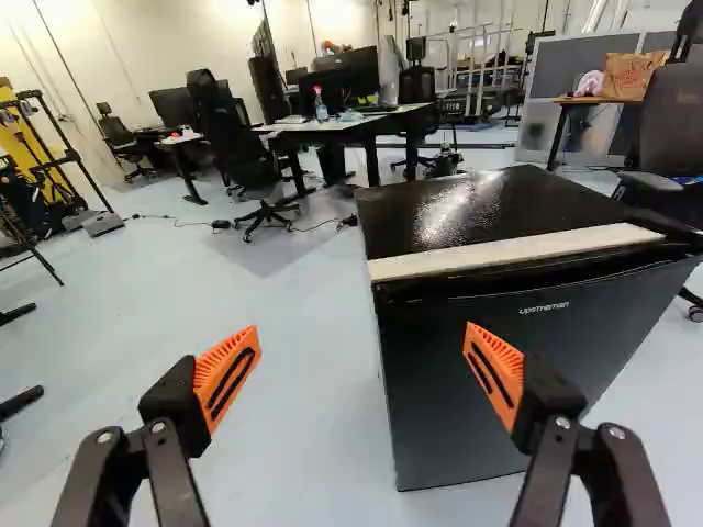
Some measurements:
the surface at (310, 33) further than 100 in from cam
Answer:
yep
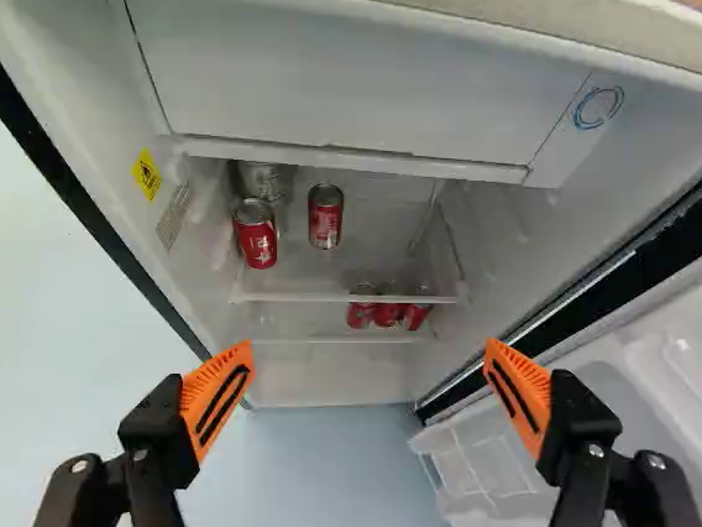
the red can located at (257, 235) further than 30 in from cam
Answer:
nope
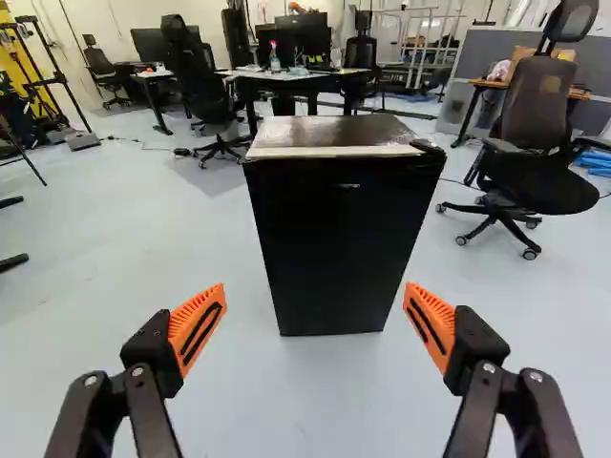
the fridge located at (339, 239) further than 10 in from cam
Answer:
yep
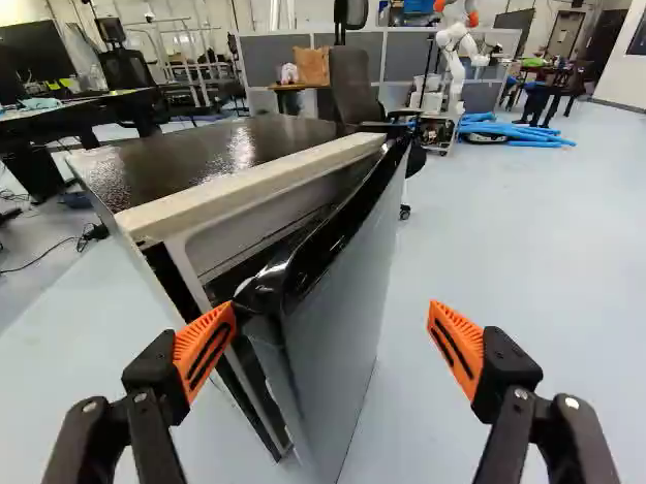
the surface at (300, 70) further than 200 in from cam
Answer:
nope
